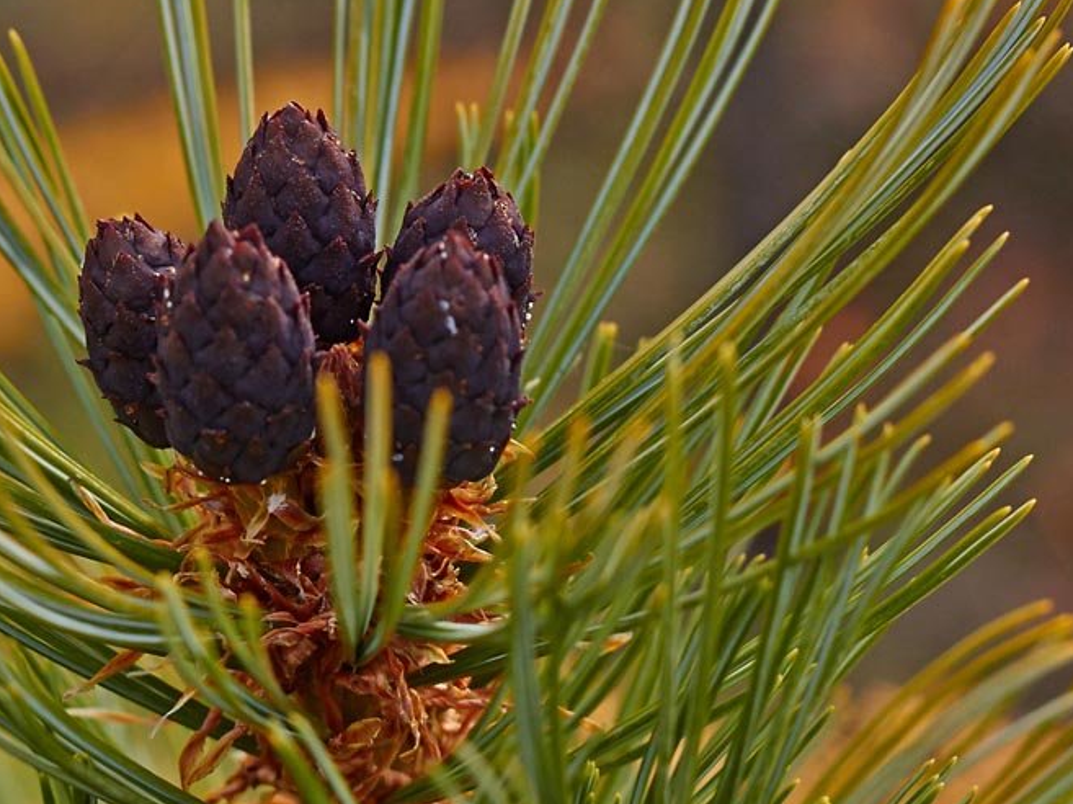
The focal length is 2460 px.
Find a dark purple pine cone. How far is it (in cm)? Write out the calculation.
Pixel: (237, 360)
Opposite edges: (221, 224), (244, 481)
Size in the image = √((244 − 221)² + (481 − 224)²) = 258 px
Actual size ≈ 2.4 cm
Distance from the camera = focal length × actual size ÷ size in the image = 2460 × 2.4 ÷ 258 = 22.9 cm
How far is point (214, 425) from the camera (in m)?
0.232
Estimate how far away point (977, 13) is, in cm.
23.8
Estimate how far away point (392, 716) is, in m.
0.252
